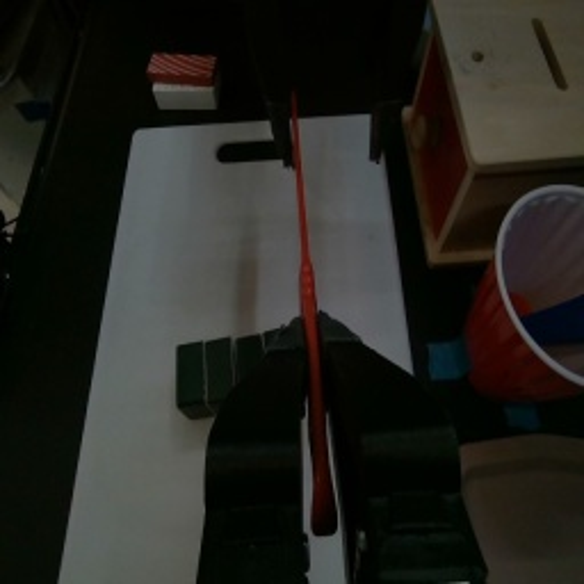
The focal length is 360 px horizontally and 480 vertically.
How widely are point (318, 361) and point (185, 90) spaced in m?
0.37

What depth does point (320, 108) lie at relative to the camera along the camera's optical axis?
41.3 centimetres

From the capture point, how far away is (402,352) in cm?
30.6

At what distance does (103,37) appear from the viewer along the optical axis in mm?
476

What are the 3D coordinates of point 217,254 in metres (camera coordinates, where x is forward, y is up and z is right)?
(0.348, 0.028, -0.075)

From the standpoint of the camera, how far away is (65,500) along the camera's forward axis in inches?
10.78

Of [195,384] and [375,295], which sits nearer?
[195,384]

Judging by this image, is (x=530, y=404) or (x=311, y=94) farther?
(x=311, y=94)

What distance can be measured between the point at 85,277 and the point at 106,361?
75 mm

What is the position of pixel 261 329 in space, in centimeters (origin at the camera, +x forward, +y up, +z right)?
(31.8, -2.5, -2.9)

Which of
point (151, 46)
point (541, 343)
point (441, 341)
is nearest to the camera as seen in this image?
point (541, 343)

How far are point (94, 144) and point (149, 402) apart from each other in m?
0.25

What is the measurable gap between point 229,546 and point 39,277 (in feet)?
1.21

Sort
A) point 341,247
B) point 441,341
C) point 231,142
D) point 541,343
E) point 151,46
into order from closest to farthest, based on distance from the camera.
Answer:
point 541,343 → point 441,341 → point 341,247 → point 231,142 → point 151,46

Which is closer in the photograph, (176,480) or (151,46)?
(176,480)

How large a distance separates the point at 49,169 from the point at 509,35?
1.515 ft

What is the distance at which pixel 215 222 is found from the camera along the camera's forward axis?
36.1 cm

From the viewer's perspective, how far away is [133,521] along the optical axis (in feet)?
0.88

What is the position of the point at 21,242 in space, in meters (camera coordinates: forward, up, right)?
(0.361, 0.038, -0.279)

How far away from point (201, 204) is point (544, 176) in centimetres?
29.9

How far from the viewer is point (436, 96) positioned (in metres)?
0.32

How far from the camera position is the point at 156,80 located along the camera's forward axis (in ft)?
1.34

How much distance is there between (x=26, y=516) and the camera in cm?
27.0
